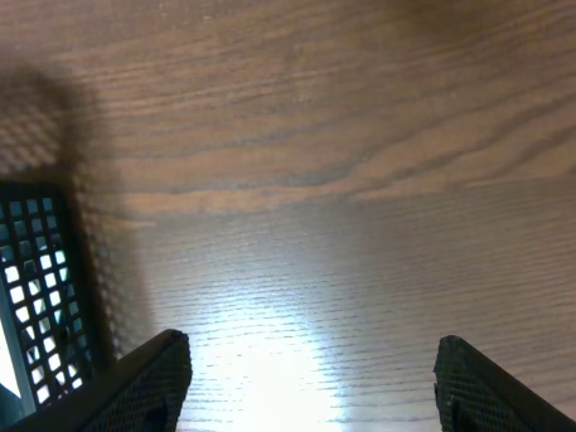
1. What is the true 3D distance from point 6,209 to point 144,169? Tell me briefly.
roughly 85 mm
2. If I'm looking through this camera, how far away is point 144,169? Tell me briefly.
Roughly 296 mm.
3. Depth estimate for point 343,202, please. Answer in a sentence.
The camera is 278 mm from point 343,202.
